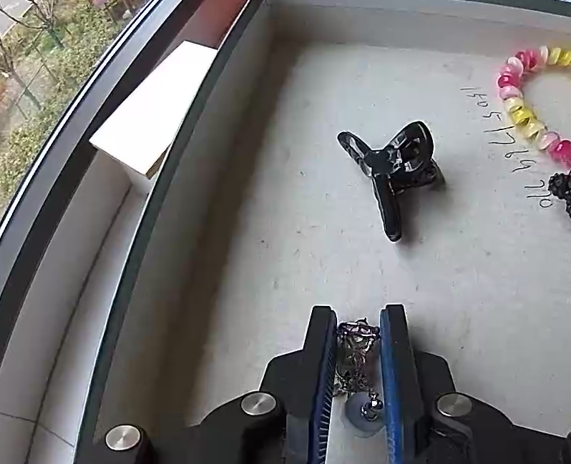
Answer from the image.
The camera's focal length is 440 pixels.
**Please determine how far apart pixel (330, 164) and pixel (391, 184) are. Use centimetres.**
3.2 centimetres.

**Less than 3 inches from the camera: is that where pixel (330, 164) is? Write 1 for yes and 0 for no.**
0

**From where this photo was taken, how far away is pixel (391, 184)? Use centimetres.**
13.6 centimetres.

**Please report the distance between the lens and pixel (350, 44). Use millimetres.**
191 millimetres.

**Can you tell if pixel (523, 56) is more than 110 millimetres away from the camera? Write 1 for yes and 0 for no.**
1

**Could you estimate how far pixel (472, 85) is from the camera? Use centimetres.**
16.6 centimetres.

